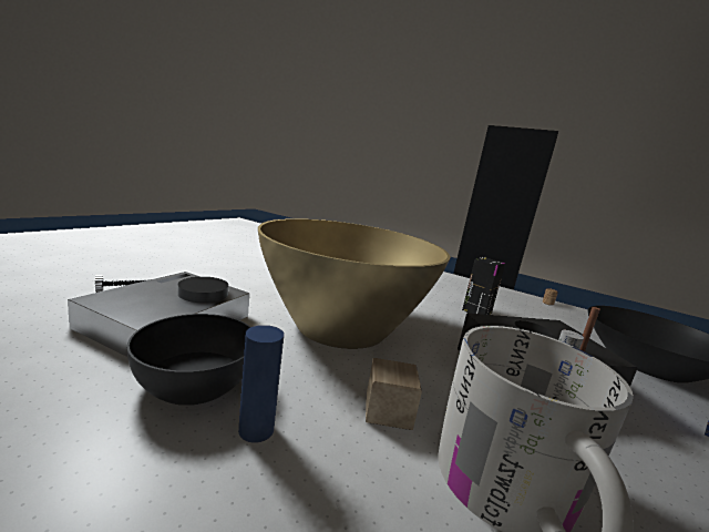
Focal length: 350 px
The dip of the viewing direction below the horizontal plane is 15 degrees.
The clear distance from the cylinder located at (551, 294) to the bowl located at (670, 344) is 0.108 meters.
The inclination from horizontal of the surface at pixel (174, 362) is 1 degree.
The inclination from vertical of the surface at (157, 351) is 28 degrees.
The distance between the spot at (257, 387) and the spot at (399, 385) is 0.098 meters.
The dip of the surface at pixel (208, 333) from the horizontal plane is 73 degrees.
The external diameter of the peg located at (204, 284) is 0.048 meters.
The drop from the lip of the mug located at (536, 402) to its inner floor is 0.082 meters.
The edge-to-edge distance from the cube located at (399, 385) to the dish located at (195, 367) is 0.090 meters.
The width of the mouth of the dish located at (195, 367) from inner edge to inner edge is 0.085 meters.
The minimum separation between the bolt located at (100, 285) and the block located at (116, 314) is 0.031 meters.
